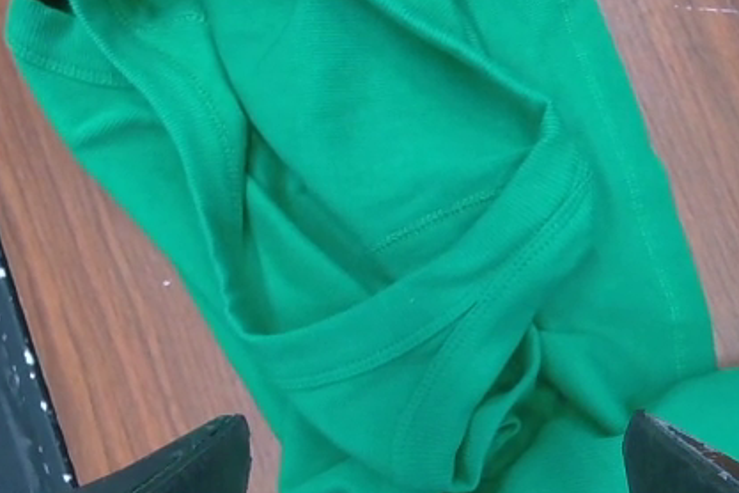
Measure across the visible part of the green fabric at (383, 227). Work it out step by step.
True span ≈ 20.1 cm
Endpoints: (207, 318), (634, 98)
Span in pixels = √((634 − 207)² + (318 − 98)²) = 480 px
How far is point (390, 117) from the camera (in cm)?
26.2
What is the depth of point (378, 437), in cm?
24.8
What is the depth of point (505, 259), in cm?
24.4
